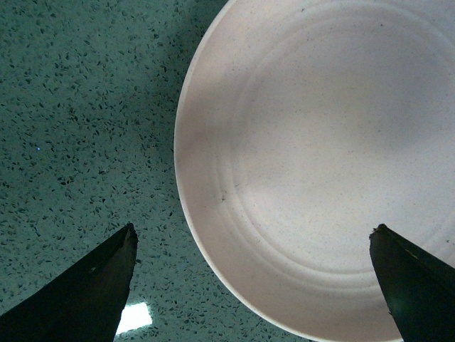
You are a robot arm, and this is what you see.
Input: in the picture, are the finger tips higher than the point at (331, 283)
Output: Yes.
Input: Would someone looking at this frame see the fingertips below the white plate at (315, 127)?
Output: Yes.
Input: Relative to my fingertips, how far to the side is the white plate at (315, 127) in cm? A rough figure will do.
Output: Roughly 4cm right for the white plate at (315, 127).
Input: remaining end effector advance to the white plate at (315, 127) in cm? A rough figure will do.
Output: It's 9cm.
